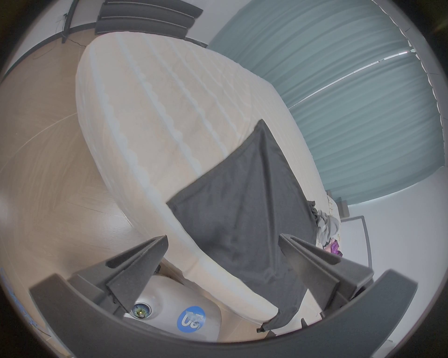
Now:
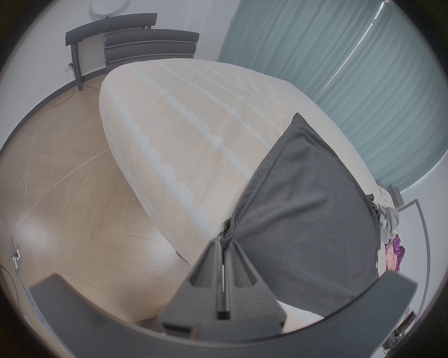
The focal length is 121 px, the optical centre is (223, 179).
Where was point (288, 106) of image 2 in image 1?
[257, 109]
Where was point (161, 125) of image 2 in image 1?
[132, 112]
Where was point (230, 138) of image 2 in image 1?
[189, 134]
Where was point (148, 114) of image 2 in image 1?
[122, 98]
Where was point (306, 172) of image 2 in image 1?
[249, 173]
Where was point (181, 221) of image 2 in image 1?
[139, 197]
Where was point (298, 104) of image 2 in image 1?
[269, 109]
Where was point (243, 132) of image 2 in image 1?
[203, 129]
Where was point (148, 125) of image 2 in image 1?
[121, 110]
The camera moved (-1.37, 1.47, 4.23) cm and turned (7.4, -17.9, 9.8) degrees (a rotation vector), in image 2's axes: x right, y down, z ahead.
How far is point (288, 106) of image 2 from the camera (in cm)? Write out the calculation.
In image 1: (257, 109)
Lens distortion: too large to triangulate
Depth by eye ≈ 35.9 cm
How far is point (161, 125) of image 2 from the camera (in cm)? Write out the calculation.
In image 1: (132, 112)
Lens distortion: too large to triangulate
Depth by eye ≈ 14.2 cm
